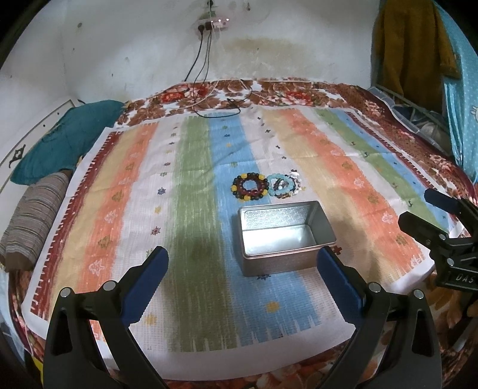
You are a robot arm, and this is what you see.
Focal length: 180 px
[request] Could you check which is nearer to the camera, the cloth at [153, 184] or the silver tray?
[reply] silver tray
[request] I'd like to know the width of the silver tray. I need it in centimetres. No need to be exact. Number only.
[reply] 11
